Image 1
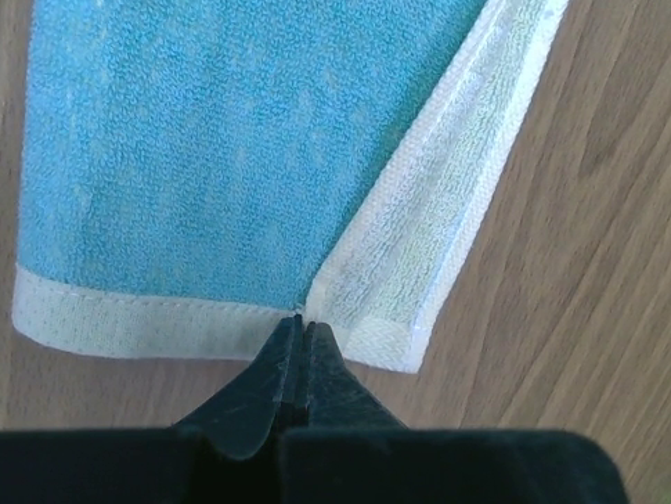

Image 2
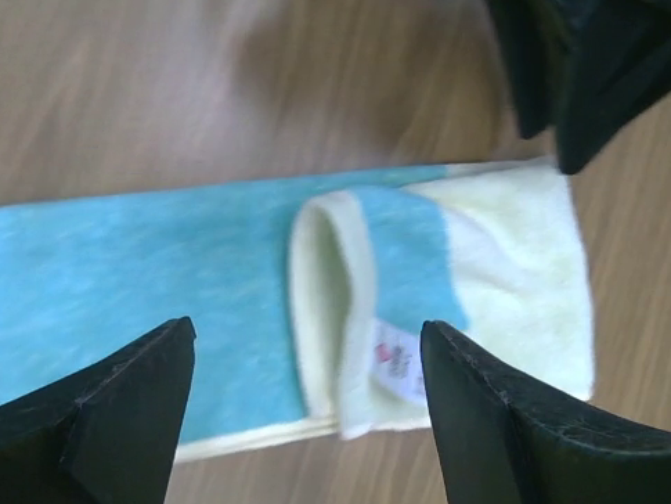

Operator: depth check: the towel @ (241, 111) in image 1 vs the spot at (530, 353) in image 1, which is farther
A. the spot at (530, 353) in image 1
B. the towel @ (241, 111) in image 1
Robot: A. the spot at (530, 353) in image 1
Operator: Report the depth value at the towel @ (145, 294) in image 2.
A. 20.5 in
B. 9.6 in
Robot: B. 9.6 in
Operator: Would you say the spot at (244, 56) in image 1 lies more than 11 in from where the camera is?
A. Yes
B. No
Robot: B. No
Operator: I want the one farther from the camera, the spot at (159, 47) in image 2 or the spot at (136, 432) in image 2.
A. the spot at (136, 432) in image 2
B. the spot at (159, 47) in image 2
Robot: B. the spot at (159, 47) in image 2
